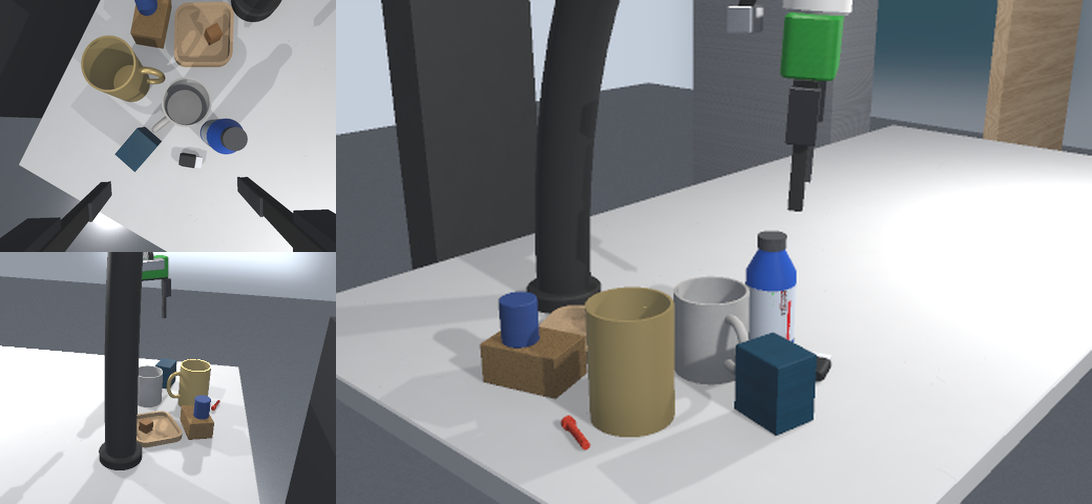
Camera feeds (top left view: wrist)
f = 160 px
pixel 291,69 or the bottle located at 225,136 farther away - pixel 291,69
the bottle located at 225,136 to the tray located at 194,32 dist - 24 centimetres
pixel 9,22 depth (from camera) - 43 centimetres
